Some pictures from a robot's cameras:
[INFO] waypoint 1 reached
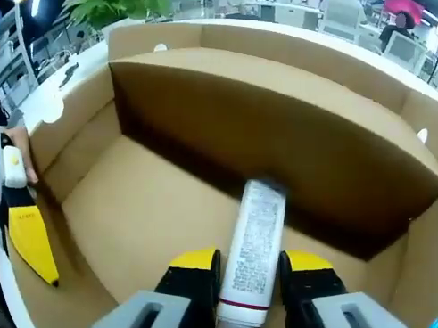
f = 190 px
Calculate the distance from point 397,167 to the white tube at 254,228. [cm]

8.1 centimetres

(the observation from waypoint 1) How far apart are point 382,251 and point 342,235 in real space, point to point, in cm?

3.6 centimetres

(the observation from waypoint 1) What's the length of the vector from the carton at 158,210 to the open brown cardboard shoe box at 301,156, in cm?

11.3 centimetres

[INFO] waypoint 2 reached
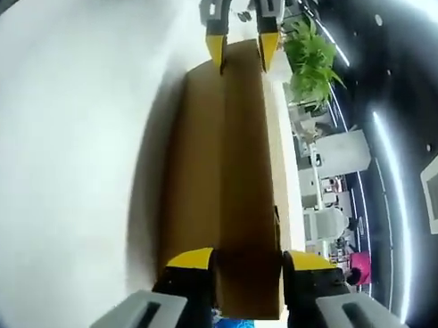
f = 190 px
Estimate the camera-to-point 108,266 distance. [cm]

11.1 centimetres

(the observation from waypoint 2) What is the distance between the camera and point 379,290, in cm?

246.2 centimetres

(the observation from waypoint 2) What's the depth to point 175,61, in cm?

23.3 centimetres

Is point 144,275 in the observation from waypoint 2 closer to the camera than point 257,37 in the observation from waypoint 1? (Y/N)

Y

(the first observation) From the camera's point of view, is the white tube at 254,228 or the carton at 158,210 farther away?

the carton

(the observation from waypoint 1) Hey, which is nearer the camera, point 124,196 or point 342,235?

point 342,235

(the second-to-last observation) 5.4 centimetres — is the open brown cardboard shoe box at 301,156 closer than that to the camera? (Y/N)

N

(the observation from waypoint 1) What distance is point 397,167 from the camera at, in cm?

5.7 centimetres

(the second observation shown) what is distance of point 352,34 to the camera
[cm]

253.2 centimetres

